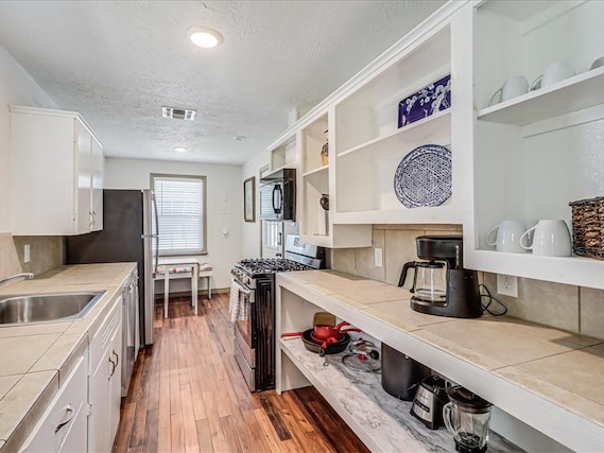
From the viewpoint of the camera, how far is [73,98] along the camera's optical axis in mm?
2768

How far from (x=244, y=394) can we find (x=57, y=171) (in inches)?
84.0

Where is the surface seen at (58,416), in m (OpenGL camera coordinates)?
(-0.72, -0.56, -0.93)

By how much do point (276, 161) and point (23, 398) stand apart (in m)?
3.00

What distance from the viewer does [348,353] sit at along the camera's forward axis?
2.15 metres

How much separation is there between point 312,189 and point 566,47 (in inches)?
70.3

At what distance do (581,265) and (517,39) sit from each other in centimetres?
89

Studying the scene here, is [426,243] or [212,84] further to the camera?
[212,84]

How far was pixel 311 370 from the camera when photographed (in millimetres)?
1953

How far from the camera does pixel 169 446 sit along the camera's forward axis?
1.91 meters

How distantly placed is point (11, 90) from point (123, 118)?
126 cm

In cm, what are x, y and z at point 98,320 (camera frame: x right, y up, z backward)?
(-95, -44, -147)

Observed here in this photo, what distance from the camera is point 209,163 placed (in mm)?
5875

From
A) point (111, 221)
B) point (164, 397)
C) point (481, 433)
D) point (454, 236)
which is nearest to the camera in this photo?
point (481, 433)

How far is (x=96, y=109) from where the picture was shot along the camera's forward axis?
3067 millimetres

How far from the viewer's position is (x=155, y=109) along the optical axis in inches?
122

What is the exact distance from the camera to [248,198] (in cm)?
568

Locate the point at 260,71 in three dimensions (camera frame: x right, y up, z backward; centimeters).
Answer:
(-31, 113, -233)

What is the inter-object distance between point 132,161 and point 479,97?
558 centimetres

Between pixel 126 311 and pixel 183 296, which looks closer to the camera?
pixel 126 311

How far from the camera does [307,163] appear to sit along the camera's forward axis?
104 inches

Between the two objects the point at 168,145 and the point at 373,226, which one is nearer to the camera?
the point at 373,226

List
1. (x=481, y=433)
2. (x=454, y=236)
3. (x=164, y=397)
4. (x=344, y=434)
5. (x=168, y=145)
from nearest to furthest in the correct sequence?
(x=481, y=433) → (x=454, y=236) → (x=344, y=434) → (x=164, y=397) → (x=168, y=145)
